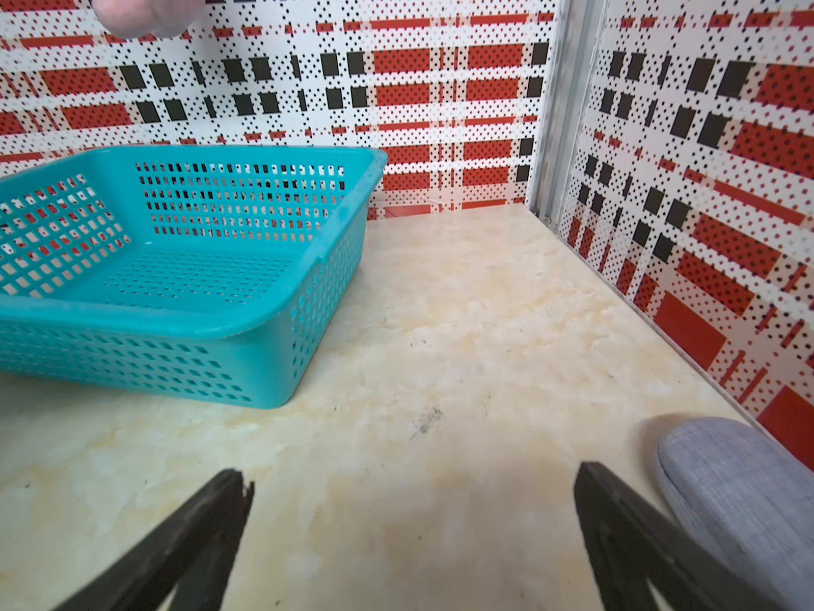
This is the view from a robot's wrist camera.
How far ahead, along the approach direction, is the grey case at (761,503) from the gripper fingers in cm? Number only. 3.8
The grey case at (761,503), relative to the gripper: left side or right side? right
